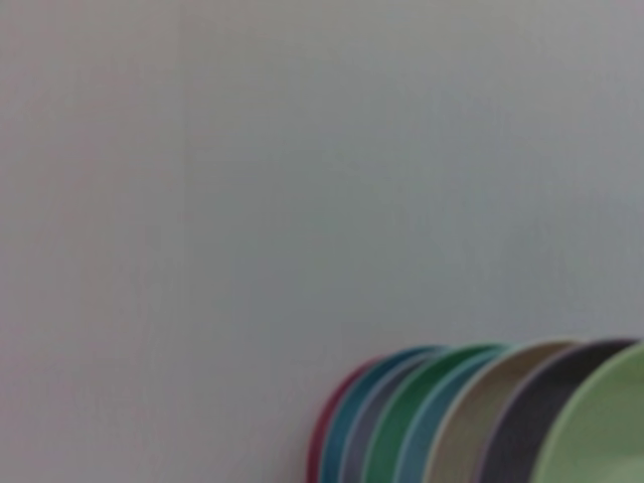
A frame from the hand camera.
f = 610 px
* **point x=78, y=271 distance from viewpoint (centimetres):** 44.2
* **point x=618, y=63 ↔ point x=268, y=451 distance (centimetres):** 42.3
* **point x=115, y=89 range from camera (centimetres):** 45.4
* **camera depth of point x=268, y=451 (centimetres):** 45.4
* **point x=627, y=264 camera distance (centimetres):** 49.4
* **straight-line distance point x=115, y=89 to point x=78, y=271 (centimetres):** 13.6
